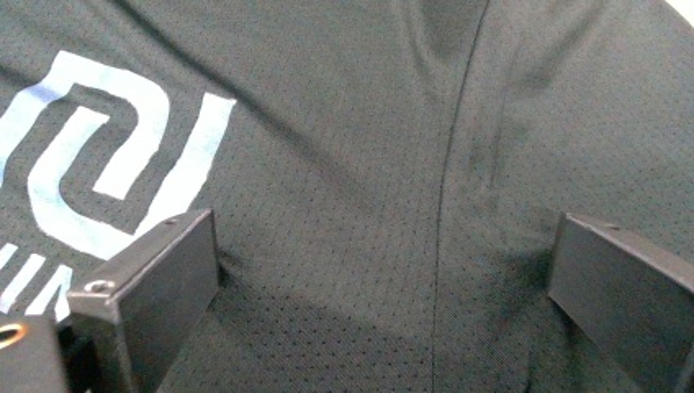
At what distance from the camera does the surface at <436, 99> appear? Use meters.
0.147 m

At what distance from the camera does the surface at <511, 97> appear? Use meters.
0.148 m

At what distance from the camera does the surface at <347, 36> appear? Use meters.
0.167 m

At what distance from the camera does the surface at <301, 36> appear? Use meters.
0.167 m

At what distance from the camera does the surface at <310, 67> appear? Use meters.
0.159 m

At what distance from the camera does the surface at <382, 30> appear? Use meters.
0.167 m

